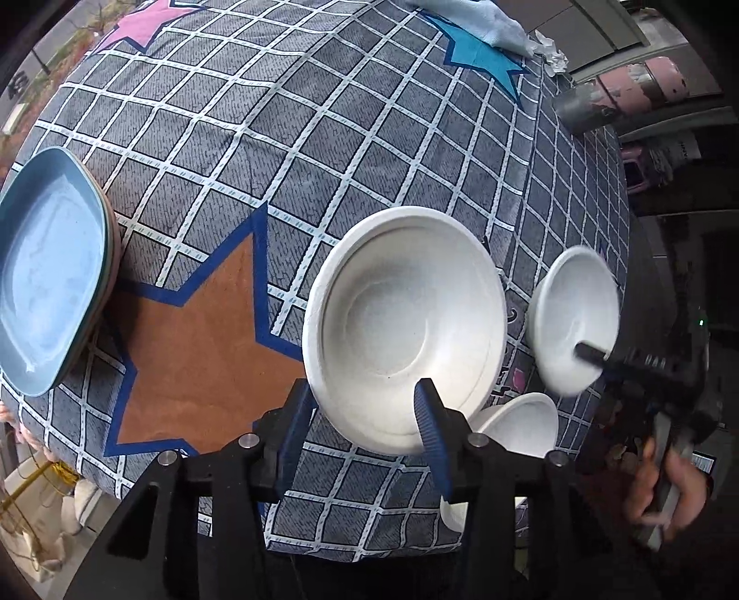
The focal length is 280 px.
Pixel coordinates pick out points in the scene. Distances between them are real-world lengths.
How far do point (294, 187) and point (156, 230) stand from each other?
0.278ft

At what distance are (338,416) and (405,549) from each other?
0.185m

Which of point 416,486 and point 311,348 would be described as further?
point 416,486

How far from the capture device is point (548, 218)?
221 mm

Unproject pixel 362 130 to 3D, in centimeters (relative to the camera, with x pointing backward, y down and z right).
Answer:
(-15.8, -12.1, 0.0)

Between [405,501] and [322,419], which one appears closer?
[322,419]

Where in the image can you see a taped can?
(577, 110)

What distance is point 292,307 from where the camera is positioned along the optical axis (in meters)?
0.154

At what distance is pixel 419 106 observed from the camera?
172 mm

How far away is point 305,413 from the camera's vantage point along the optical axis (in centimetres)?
9.7

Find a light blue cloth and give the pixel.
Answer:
(480,23)

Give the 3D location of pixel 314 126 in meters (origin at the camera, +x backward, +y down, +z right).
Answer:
(-0.149, -0.118, -0.030)

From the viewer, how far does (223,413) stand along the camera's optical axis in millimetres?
143

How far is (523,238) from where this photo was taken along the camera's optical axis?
0.210m

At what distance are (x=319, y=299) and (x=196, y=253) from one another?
8.1cm

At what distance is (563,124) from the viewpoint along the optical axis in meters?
0.240

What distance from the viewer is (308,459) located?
0.161 metres

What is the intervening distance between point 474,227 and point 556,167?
170mm

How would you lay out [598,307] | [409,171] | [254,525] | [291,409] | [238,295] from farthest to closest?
[598,307], [409,171], [238,295], [291,409], [254,525]

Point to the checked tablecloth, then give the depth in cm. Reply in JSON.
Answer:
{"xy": [276, 138], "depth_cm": 14.3}

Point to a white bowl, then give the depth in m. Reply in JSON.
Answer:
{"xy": [407, 327], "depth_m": 0.164}
